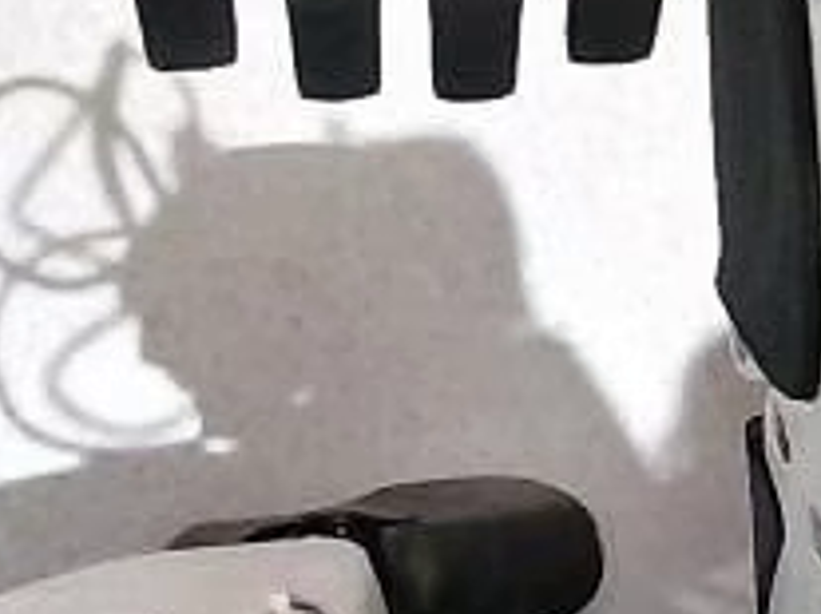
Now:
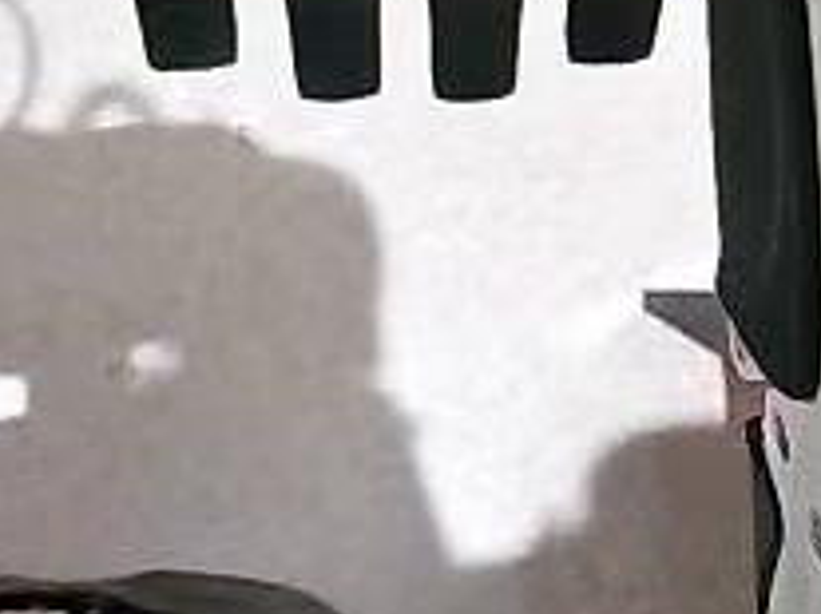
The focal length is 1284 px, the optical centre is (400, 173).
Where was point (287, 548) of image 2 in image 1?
[498, 442]
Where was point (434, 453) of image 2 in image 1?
[611, 324]
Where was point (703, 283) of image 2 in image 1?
out of view
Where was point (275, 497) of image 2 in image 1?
[475, 398]
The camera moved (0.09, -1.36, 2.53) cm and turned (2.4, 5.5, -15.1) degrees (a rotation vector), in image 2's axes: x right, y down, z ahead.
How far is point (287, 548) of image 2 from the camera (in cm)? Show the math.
Match in image 1: (498, 442)
Lens distortion: small
With the camera's turn undone = (498, 442) rotated by (-2.4, -5.5, 15.1) degrees = (295, 498)
Disparity in y = 498 - 548 = -50 px
Pixels from centre = 498 - 173 = 325 px
Depth = (focal length * move down - pixels from centre * move ahead) / disparity = (1284 * (-1.36) - 325 * 2.53) / (-50) = (-1746.24 - 822.25) / (-50) = -2568.49 / (-50) = 51.4 cm
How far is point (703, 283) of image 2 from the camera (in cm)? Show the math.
Match in image 1: out of view, so can't triangulate
Depth by eye ~ 57.8 cm
